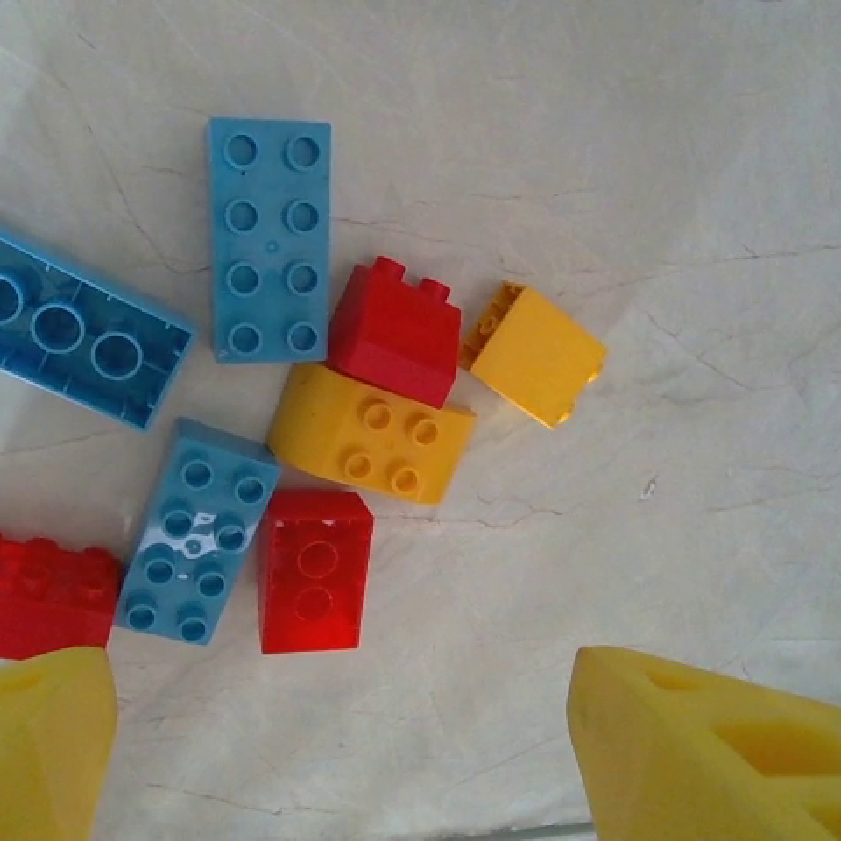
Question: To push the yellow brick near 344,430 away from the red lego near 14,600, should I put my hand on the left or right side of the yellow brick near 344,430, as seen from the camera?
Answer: left

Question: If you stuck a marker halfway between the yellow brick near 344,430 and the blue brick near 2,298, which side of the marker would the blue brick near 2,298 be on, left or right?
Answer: left

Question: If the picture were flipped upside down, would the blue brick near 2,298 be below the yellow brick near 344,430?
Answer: yes

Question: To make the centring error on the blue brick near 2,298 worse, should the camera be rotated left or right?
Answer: right

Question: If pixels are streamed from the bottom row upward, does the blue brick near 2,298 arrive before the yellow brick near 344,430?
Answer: no

